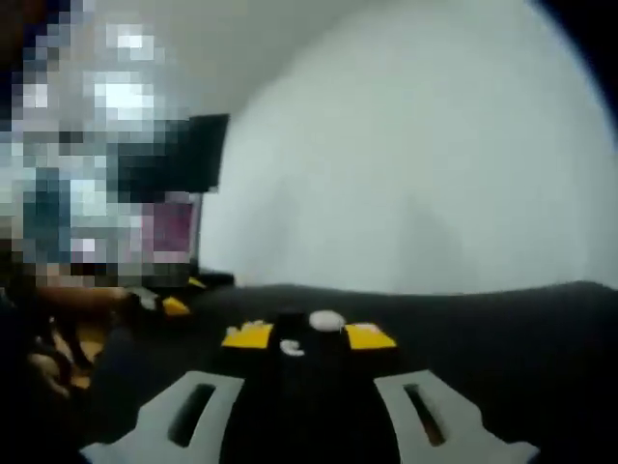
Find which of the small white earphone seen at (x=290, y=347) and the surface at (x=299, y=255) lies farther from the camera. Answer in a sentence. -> Of the pair the small white earphone seen at (x=290, y=347) and the surface at (x=299, y=255), the one farther out is the surface at (x=299, y=255).
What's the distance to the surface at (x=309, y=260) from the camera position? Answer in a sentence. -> From the viewpoint of this photo, the surface at (x=309, y=260) is 0.871m away.
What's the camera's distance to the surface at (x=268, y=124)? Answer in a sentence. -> Relative to the camera, the surface at (x=268, y=124) sits at a depth of 1.216m.
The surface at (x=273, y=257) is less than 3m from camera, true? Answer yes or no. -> Yes
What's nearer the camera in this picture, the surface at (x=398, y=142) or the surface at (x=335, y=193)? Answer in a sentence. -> Of the surface at (x=398, y=142) and the surface at (x=335, y=193), the one in front from the camera's view is the surface at (x=398, y=142).
